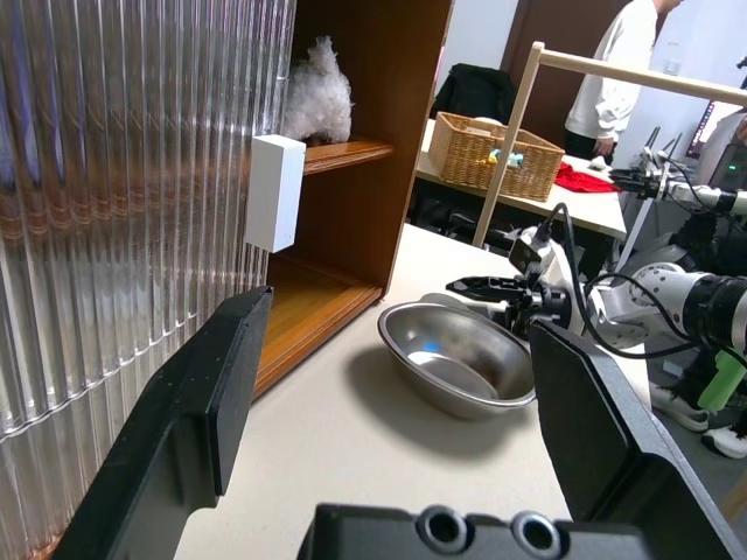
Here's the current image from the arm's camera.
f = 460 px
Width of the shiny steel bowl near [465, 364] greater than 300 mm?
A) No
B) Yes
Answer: A
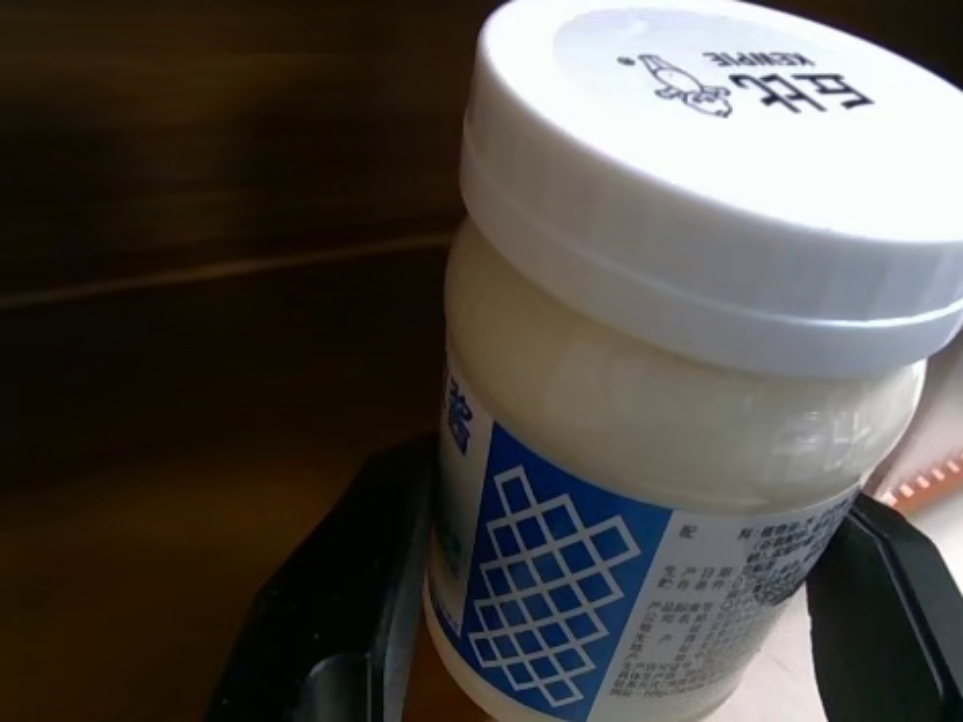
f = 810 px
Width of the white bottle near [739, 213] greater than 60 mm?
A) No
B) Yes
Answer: A
